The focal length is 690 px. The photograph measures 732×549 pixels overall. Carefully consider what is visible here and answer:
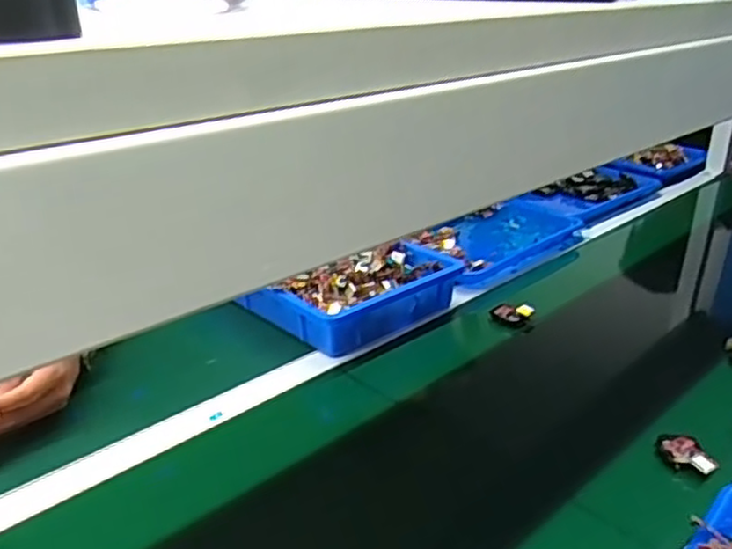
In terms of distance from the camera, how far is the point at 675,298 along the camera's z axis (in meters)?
1.69

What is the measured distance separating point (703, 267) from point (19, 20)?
1.75 meters

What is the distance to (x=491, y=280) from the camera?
1.01 meters

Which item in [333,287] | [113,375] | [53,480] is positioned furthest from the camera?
[333,287]

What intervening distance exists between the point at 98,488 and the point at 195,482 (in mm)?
99

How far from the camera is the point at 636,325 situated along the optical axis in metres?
1.81

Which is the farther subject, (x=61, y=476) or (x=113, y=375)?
(x=113, y=375)

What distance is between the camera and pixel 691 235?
1614 millimetres

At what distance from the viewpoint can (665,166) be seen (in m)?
1.49

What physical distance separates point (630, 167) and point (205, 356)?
103.2 centimetres

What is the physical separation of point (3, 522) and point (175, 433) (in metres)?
0.17

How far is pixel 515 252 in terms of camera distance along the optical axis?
1126 millimetres

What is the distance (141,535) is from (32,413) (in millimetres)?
157

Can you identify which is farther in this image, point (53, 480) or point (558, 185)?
point (558, 185)

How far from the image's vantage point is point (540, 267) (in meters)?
1.08

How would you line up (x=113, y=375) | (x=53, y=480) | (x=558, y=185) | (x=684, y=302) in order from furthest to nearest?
(x=684, y=302)
(x=558, y=185)
(x=113, y=375)
(x=53, y=480)

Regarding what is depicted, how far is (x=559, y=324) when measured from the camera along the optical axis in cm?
144.9

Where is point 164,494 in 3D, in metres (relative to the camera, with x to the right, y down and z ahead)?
(-0.200, 0.218, 0.682)

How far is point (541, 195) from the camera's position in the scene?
4.501 ft

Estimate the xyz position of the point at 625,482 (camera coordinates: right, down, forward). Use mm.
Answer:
(259, 207, 691)

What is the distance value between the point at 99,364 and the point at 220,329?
0.15 m

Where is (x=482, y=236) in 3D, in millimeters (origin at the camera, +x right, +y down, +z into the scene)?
(204, -67, 1208)

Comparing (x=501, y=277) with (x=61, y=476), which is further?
(x=501, y=277)
